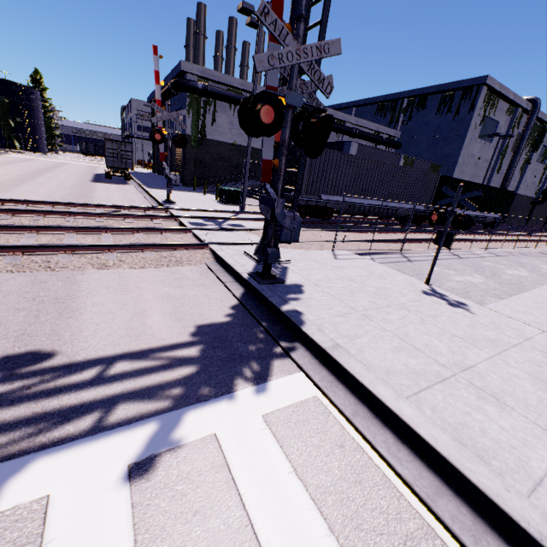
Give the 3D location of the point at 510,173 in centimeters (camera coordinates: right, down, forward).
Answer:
(3320, -1394, 3828)

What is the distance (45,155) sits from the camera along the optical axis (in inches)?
2142

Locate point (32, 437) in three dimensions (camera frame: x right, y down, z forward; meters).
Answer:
(-2.33, 1.58, 2.64)

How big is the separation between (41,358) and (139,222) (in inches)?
339

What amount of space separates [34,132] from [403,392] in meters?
80.3

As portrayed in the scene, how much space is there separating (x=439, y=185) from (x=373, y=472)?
79.0ft

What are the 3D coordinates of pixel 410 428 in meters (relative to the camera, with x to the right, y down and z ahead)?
(1.53, 1.73, 3.05)

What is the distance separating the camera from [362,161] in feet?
53.8

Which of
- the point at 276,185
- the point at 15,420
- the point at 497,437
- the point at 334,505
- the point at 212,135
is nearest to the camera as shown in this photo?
the point at 334,505

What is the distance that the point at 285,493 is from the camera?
2.48 m

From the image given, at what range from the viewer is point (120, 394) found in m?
3.25

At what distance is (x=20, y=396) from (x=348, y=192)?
660 inches

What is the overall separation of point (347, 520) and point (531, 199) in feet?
220

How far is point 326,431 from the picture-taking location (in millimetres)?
3164

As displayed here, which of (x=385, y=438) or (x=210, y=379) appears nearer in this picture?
(x=385, y=438)

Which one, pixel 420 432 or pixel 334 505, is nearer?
pixel 334 505

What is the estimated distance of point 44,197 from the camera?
1412 centimetres

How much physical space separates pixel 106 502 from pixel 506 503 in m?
3.39

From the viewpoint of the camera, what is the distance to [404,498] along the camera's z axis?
2.58 meters

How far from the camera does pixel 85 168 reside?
3622 cm

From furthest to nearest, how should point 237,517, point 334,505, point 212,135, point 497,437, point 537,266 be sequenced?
1. point 212,135
2. point 537,266
3. point 497,437
4. point 334,505
5. point 237,517

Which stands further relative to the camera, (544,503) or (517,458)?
(517,458)

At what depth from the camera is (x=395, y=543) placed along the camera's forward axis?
7.36 ft
